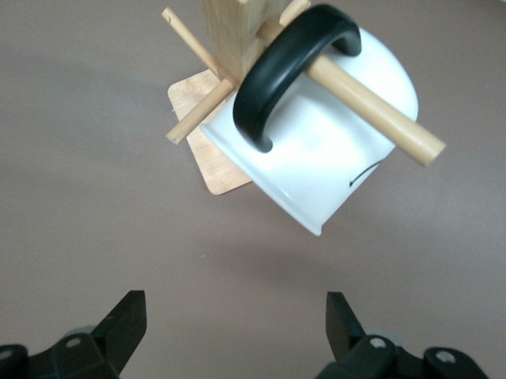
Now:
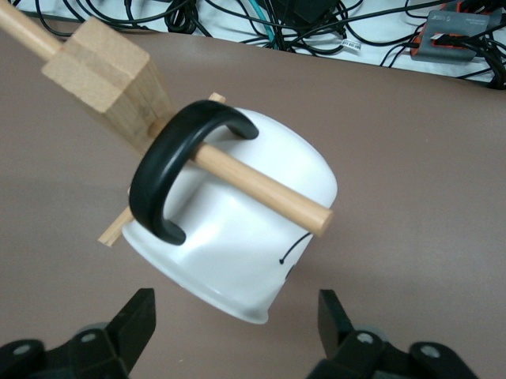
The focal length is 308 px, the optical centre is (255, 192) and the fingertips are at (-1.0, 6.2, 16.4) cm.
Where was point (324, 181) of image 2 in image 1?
[411, 108]
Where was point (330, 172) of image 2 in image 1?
[415, 98]
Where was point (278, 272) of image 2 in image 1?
[344, 193]
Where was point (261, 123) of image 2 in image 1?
[364, 40]
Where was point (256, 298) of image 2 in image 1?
[317, 211]
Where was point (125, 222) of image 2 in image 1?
[195, 122]
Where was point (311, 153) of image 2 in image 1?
[404, 76]
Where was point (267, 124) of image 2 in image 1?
[370, 41]
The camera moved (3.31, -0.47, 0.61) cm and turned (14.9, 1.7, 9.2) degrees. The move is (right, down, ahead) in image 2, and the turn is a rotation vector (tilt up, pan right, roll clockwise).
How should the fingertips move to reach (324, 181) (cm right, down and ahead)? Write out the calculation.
In image 1: (411, 108)
Lens distortion: small
Without the rotation = (411, 108) rotated by (-14.9, -1.7, -9.2) degrees = (385, 169)
Shift in x = 385 - 324 = 61 px
Pixels from centre = 385 - 255 = 130 px
Depth = (focal length · move right - pixels from centre · move ahead) / shift = (308 · 3.31 - 130 · 0.61) / 61 = (1019.48 - 79.3) / 61 = 940.18 / 61 = 15.4 cm
Right of the camera = (x - centre x) · depth / focal length = (324 - 255) · 15.4 / 308 = 3.5 cm
Down from the camera = (y - centre y) · depth / focal length = (181 - 192) · 15.4 / 308 = -0.6 cm
From the fingertips = (right, down, depth) - fingertips = (3.5, -0.6, 15.4) - (-1.0, 6.2, 16.4) = (4.5, -6.8, -1.0) cm
Between the fingers? no
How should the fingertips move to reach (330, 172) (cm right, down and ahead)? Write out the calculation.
In image 1: (415, 98)
Lens distortion: small
Without the rotation = (415, 98) rotated by (-14.9, -1.7, -9.2) degrees = (386, 160)
Shift in x = 386 - 330 = 56 px
Pixels from centre = 386 - 255 = 131 px
Depth = (focal length · move right - pixels from centre · move ahead) / shift = (308 · 3.31 - 131 · 0.61) / 56 = (1019.48 - 79.91) / 56 = 939.57 / 56 = 16.8 cm
Right of the camera = (x - centre x) · depth / focal length = (330 - 255) · 16.8 / 308 = 4.1 cm
Down from the camera = (y - centre y) · depth / focal length = (172 - 192) · 16.8 / 308 = -1.1 cm
From the fingertips = (right, down, depth) - fingertips = (4.1, -1.1, 16.8) - (-1.0, 6.2, 16.4) = (5.1, -7.3, 0.4) cm
Between the fingers? no
